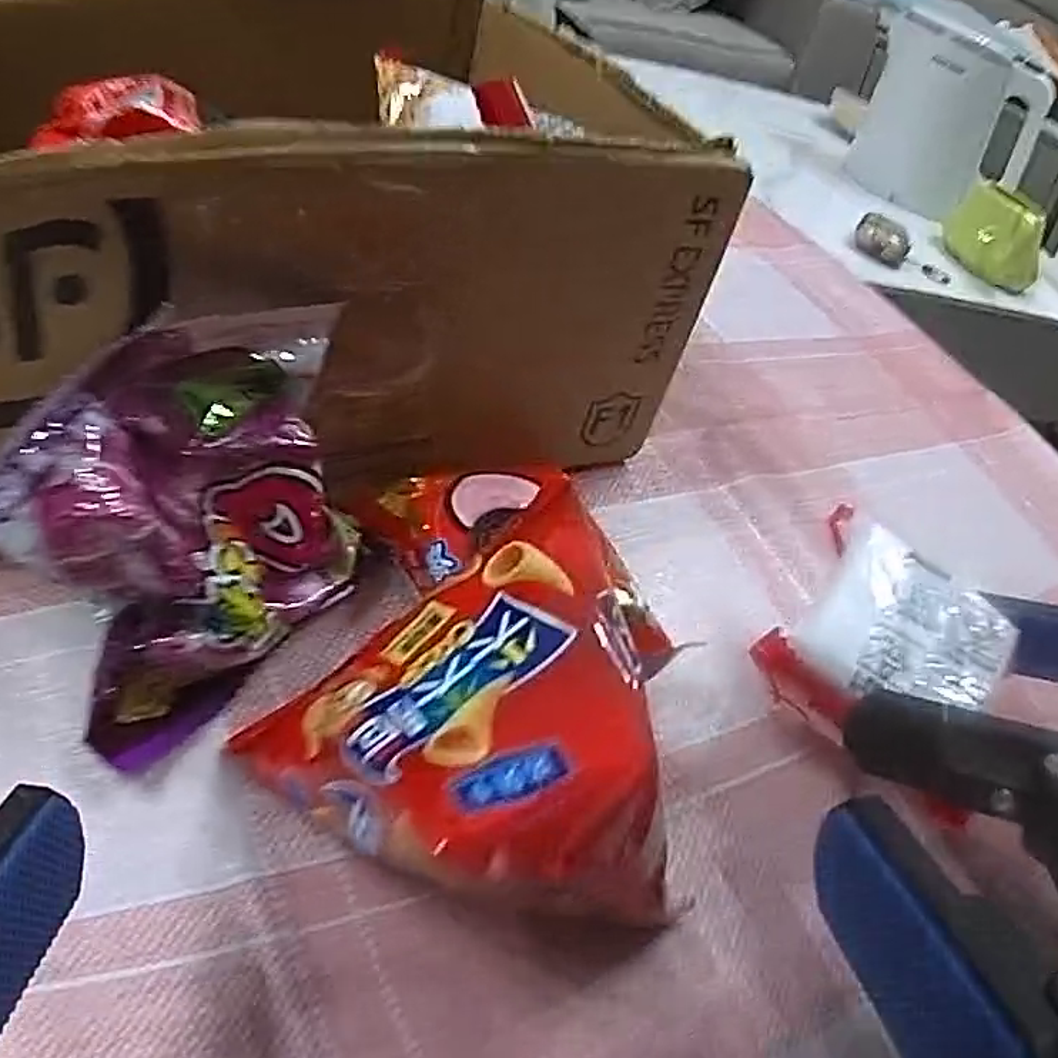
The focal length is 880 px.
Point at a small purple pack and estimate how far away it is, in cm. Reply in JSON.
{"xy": [166, 488], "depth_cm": 19.0}
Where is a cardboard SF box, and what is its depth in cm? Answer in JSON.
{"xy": [522, 281], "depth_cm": 22.7}
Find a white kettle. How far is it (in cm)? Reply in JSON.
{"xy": [950, 76], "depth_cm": 94.4}
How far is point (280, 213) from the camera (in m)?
0.188
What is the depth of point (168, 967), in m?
0.166
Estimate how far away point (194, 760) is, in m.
0.202
